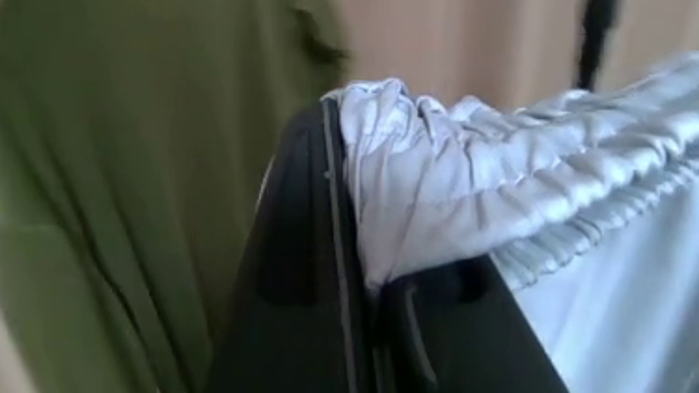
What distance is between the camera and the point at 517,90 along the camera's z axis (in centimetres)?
83.1

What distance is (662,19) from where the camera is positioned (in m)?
0.86

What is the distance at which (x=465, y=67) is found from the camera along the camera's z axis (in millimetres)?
781

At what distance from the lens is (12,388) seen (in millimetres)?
760

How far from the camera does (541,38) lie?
798 mm

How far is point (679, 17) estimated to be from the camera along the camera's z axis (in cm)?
87.3

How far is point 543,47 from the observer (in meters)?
0.81

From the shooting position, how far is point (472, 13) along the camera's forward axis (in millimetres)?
738

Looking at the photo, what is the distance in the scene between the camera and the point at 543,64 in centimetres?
82.3
